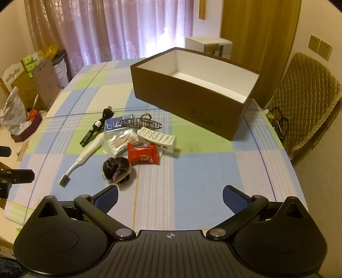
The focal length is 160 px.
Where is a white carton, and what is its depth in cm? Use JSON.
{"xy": [208, 45], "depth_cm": 57.0}
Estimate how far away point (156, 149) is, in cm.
36.0
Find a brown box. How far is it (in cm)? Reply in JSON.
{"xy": [182, 100], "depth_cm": 41.7}
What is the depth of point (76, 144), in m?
0.401
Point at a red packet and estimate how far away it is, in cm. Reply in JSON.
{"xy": [143, 156], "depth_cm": 35.2}
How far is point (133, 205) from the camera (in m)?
0.300
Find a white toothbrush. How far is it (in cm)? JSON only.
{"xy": [85, 156], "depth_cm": 36.8}
